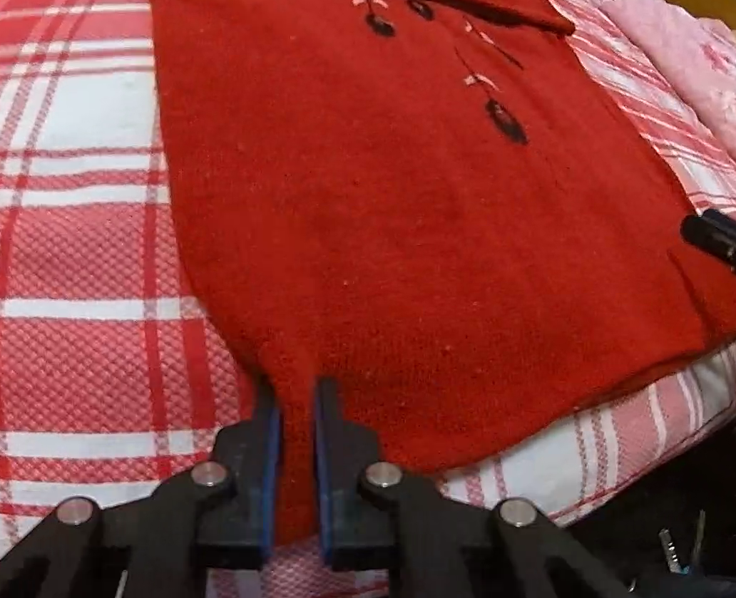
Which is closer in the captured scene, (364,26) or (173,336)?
(173,336)

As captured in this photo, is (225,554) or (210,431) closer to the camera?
(225,554)

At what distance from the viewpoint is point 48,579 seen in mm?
43

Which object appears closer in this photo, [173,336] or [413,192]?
[173,336]

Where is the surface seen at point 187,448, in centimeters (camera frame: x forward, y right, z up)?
(10.1, -4.5, -3.9)

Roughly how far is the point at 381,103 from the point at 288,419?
131 mm

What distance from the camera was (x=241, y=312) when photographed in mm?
114

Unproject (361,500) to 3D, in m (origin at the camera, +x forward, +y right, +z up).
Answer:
(0.077, 0.000, -0.038)

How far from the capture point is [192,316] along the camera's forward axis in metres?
0.114

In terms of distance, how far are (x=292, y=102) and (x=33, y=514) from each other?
0.529 feet

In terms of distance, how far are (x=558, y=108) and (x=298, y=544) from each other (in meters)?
0.270

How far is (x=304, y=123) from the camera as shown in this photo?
14.9 centimetres

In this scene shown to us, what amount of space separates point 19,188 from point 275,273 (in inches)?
3.58

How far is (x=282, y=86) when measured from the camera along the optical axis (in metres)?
0.154

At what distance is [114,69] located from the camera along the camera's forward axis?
13.6cm

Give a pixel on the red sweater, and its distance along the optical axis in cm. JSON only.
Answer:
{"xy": [380, 191], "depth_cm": 14.8}

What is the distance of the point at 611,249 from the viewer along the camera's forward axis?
0.194m

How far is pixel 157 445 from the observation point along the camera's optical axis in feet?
0.322
